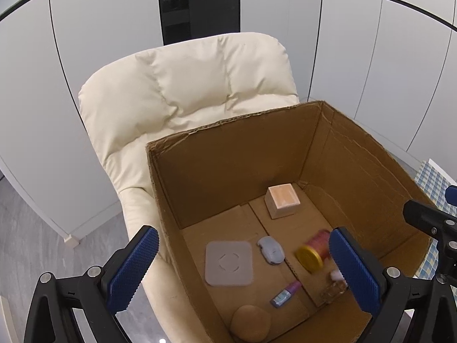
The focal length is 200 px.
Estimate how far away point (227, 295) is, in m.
0.292
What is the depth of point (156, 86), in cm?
36.8
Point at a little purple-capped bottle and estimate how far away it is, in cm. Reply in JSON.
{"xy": [285, 294], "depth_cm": 27.8}
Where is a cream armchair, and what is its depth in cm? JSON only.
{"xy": [185, 88], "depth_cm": 40.1}
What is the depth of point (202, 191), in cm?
32.6
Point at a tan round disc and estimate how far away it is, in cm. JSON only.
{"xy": [250, 324], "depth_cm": 25.1}
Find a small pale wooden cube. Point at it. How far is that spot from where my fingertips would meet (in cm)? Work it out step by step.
Where the fingertips would meet: at (242, 222), depth ≈ 13.1 cm
Small pale wooden cube: at (283, 200), depth ≈ 37.9 cm
Forward = object depth − fingertip depth = 37.9 − 13.1 = 24.8 cm
Right of the fingertips ≈ 7.7 cm
Down from the fingertips ≈ 2.4 cm
Straight-line distance = √(forward² + right² + down²) = √(24.8² + 7.7² + 2.4²) = 26.1 cm
